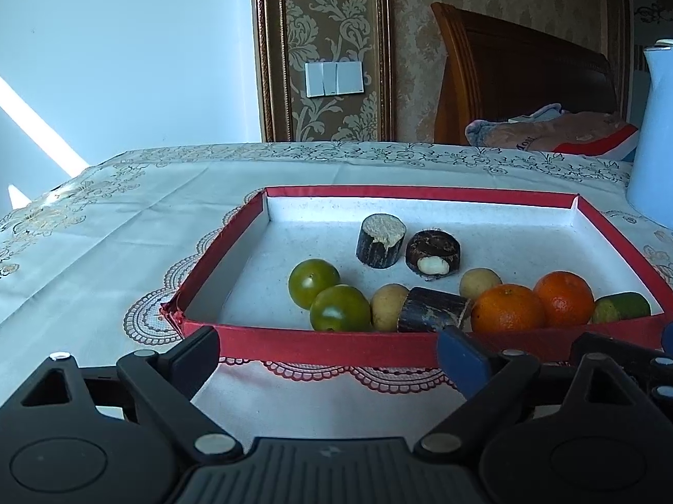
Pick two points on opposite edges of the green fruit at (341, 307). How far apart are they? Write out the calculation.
True size ~ 3.4 cm
Endpoints: (311, 307), (370, 308)
Apparent size = sqrt((370 - 311)**2 + (308 - 307)**2) = 59 px
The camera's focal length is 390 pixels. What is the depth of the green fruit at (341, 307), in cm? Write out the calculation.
Distance from the camera = focal length * true size / apparent size = 390 * 3.4 / 59 = 22.5 cm
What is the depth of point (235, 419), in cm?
17.4
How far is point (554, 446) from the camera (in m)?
0.051
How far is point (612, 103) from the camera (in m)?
1.982
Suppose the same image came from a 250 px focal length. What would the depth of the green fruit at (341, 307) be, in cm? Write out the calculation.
Distance from the camera = focal length * true size / apparent size = 250 * 3.4 / 59 = 14.4 cm
